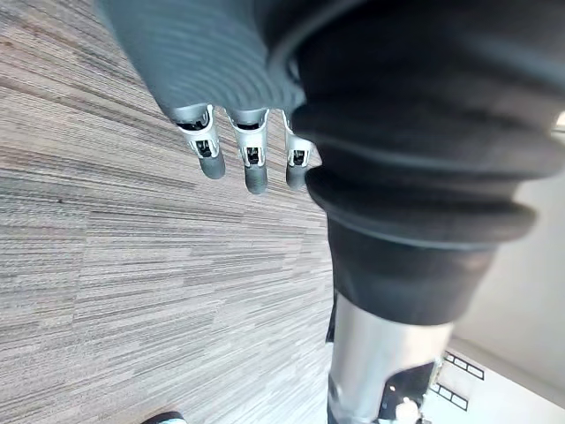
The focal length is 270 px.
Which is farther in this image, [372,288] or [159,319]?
[159,319]

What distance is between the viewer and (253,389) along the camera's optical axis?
1.416 meters

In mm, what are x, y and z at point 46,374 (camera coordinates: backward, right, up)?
(-582, -538, -333)

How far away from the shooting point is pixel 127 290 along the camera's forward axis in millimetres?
652

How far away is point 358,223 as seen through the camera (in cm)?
6.6

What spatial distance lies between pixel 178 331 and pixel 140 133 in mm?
604

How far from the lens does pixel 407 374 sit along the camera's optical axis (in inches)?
3.56

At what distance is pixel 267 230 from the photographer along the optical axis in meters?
0.967

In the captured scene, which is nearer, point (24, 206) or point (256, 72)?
point (256, 72)

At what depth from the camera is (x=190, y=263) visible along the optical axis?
0.766 meters

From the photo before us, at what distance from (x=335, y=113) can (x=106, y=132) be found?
575 millimetres

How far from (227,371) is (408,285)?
1283 mm

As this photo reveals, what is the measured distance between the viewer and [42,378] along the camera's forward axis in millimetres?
581

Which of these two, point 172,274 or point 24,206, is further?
point 172,274

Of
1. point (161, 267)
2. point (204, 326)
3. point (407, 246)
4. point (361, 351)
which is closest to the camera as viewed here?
point (407, 246)

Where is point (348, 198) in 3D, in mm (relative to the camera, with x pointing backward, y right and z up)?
(-65, 14, 6)

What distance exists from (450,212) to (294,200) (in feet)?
3.160

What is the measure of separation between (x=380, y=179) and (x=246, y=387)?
154.8 cm

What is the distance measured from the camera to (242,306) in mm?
1039

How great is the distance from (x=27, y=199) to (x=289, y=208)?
2.353ft

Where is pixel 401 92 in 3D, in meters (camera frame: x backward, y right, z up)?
(-0.049, 0.021, 0.024)

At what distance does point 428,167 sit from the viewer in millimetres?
57

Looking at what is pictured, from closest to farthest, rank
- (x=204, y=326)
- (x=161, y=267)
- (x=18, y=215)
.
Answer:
(x=18, y=215), (x=161, y=267), (x=204, y=326)
